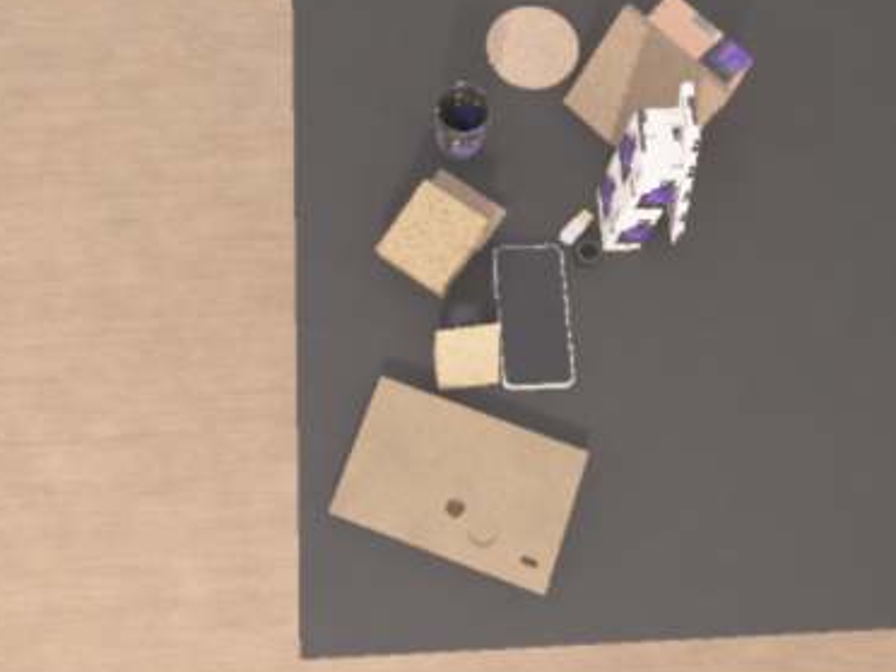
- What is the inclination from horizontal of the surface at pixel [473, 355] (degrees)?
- 63°.
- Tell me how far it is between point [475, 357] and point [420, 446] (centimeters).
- 9.8 cm.
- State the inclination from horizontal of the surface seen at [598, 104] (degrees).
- 63°.
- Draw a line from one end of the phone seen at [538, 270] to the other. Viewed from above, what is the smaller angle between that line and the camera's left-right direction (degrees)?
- 87°.
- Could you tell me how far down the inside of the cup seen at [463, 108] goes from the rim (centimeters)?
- 7.8 cm.
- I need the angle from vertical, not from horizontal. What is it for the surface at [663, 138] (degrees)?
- 90°.
